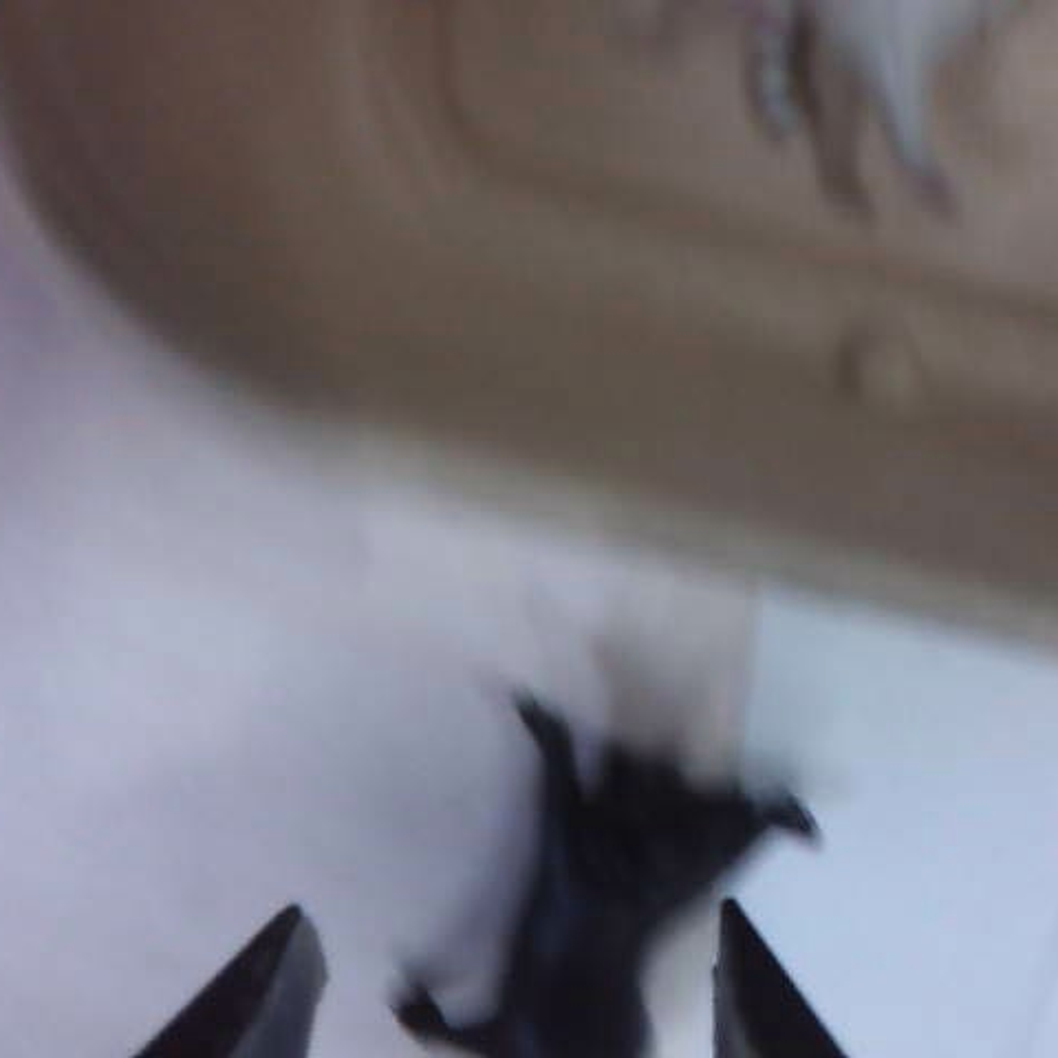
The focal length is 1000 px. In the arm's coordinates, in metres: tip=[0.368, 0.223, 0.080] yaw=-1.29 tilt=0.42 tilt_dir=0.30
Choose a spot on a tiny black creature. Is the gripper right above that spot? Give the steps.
Tiny black creature: at (635, 847)
Where the gripper would land: (561, 745)
Error right in the image ≈ 0.011 m
Error up in the image ≈ -0.012 m
Image right, in the arm's axes = (cos(yaw), sin(yaw)) = (cos(-1.29), sin(-1.29)) = (0.277, -0.961)
Image up, in the arm's axes = (-sin(yaw), cos(yaw)) = (0.961, 0.277)
Move = error right × image right + error up × image up = 0.011 × (0.277, -0.961) + (-0.012) × (0.961, 0.277) = (-0.008, -0.014) m
New position = tip + move = (0.368, 0.223) + (-0.008, -0.014) = (0.360, 0.209) m
Length of the move = √((-0.008)² + (-0.014)²) = 0.016 m
Lined up (within 0.02 m)? 0.016 < 0.02, so yes
